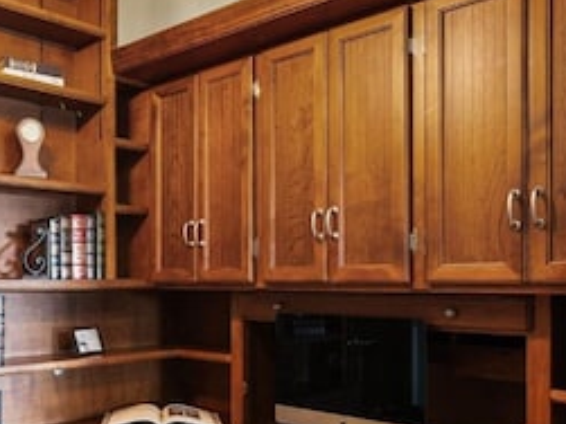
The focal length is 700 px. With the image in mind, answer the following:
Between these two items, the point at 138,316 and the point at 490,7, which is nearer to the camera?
the point at 490,7

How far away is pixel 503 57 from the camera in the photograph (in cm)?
217

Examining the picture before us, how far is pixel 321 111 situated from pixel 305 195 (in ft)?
0.95

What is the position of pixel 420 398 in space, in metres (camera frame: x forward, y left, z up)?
(2.38, -0.45, -0.63)

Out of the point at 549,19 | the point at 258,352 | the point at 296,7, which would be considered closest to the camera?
the point at 549,19

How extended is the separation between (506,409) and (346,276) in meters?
0.72

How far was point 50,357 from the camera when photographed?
282 centimetres

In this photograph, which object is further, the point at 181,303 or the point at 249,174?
the point at 181,303

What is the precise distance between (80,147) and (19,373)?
1.05m

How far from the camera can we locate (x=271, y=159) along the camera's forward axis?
2.67 metres

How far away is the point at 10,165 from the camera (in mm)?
2804

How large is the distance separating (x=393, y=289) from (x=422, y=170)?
0.39m

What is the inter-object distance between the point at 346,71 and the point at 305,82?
170mm

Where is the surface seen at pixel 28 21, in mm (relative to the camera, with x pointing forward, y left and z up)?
(2805, 1036, 765)

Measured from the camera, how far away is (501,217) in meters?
2.13

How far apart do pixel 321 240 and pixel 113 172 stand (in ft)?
3.25

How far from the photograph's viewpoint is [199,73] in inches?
116

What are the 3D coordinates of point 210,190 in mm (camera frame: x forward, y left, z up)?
(2833, 302, 81)

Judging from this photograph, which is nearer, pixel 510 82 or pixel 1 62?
pixel 510 82

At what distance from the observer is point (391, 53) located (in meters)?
2.39

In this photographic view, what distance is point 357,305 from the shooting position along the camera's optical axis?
2.73m

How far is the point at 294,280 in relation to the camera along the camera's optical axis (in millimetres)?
2567

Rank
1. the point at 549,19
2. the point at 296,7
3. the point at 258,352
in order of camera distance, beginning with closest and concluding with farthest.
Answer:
the point at 549,19 < the point at 296,7 < the point at 258,352
